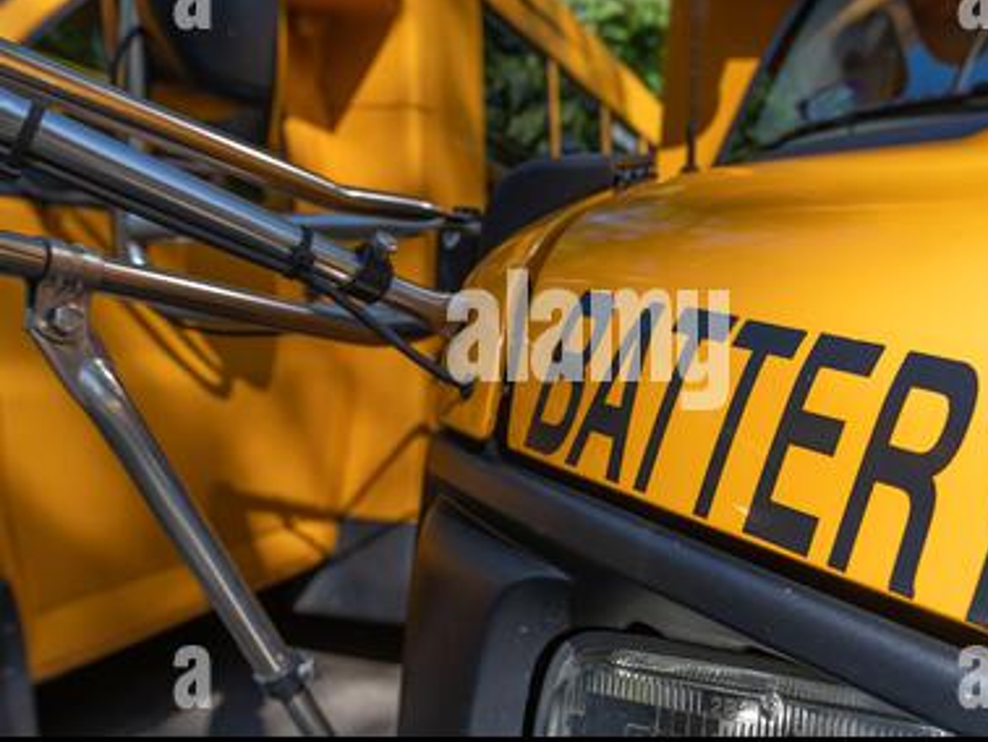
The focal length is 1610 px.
The photo places the black rubber trim @ x=764, y=607 at a depth of 66.6 cm.
Seen from the camera, the plastic headlight housing lies at a depth of 70.4 cm.
Looking through the camera, the chrome mirror arm @ x=163, y=482 is about 83.1 cm away.
The plastic headlight housing @ x=699, y=696 and the chrome mirror arm @ x=163, y=482 are 30.8 cm apart.
The distance separating the surface at x=842, y=335 and the black rubber trim @ x=764, y=607 is roughly 11.8 cm.
In this image, the depth of the surface at x=952, y=406 is roughly 63.1 cm.
